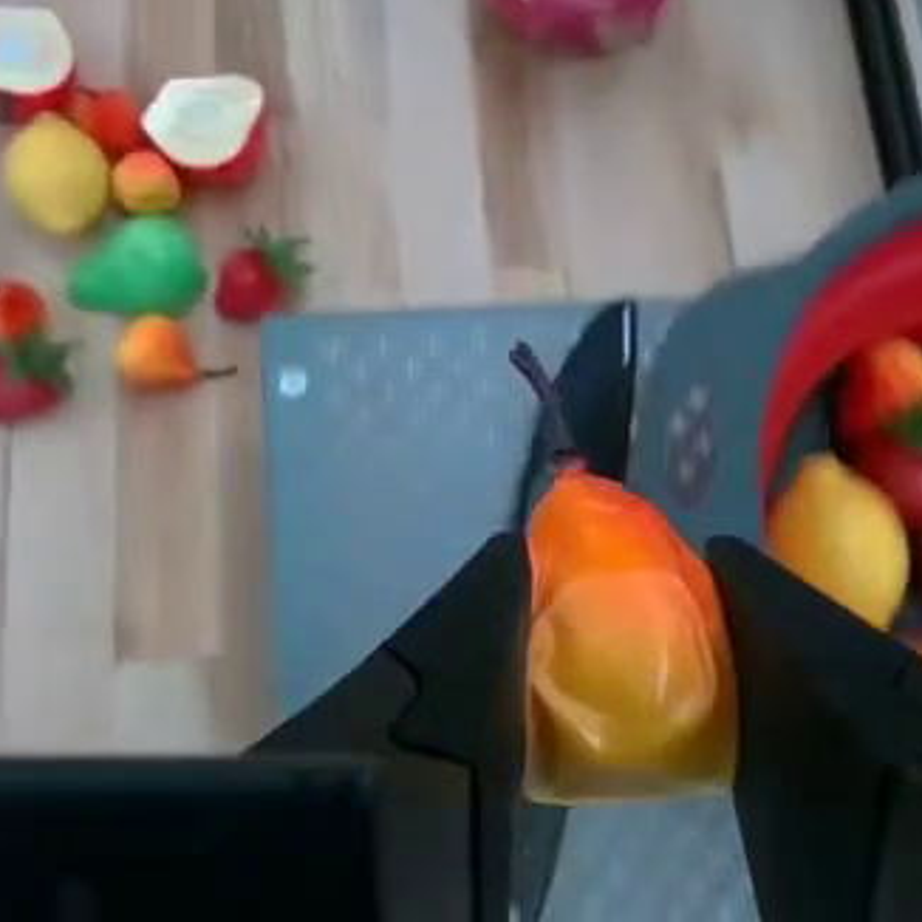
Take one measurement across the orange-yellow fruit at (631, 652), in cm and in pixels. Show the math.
Real span ~ 3.5 cm
Edges: (630, 799), (633, 494)
Span in pixels = sqrt((633 - 630)**2 + (799 - 494)**2) = 305 px
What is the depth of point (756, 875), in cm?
8.5
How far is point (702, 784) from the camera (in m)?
0.092
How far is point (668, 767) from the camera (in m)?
0.090
